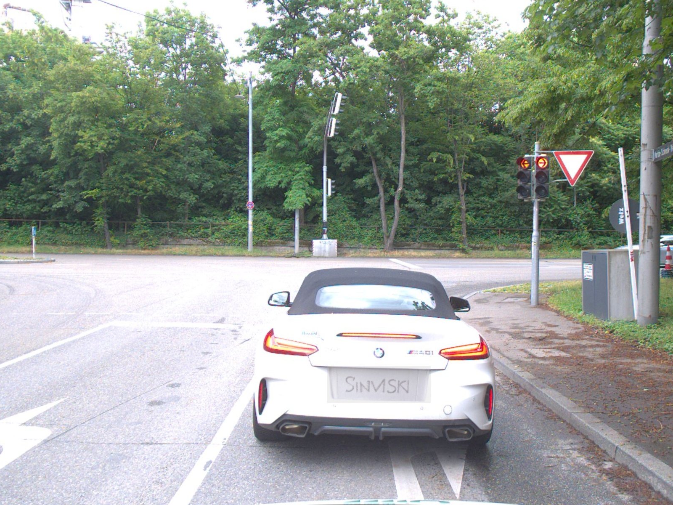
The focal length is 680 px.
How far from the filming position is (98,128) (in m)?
36.0

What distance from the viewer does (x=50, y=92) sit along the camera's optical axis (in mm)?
40224

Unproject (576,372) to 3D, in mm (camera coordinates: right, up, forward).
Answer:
(2784, -1330, 7811)

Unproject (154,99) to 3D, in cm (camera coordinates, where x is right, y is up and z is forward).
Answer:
(-1006, 805, 3787)

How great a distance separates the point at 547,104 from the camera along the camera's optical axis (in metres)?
16.4

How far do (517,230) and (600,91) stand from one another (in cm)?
2765

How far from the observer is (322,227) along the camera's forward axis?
4106 centimetres

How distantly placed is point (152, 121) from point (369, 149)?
13422mm

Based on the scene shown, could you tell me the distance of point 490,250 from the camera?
132 feet

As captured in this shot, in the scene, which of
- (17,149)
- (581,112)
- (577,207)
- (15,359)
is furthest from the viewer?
(577,207)

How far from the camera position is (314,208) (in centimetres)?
4369

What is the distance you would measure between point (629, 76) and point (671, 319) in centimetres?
410

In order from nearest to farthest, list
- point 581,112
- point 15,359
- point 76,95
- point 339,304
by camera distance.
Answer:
point 339,304
point 15,359
point 581,112
point 76,95

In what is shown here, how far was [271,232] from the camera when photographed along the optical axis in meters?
41.4

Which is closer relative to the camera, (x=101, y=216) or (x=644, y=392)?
(x=644, y=392)

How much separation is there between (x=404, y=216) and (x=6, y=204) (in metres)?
23.7

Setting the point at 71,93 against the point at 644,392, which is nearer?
the point at 644,392

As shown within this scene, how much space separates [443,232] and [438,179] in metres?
3.70

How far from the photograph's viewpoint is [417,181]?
41004 millimetres

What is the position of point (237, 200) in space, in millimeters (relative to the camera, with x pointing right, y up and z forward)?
(-6197, 3101, 42638)

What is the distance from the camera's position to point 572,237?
135 feet

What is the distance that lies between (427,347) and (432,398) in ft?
1.08

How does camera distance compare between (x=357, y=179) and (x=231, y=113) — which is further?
(x=231, y=113)
